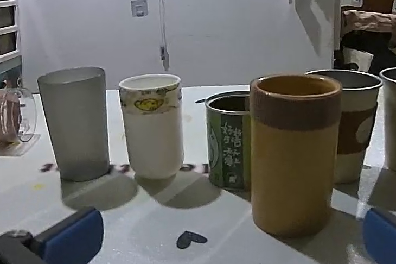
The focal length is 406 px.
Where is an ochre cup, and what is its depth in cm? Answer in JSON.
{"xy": [293, 154], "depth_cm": 29.0}
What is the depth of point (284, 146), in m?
0.290
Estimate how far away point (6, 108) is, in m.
0.480
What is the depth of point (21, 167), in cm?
44.1
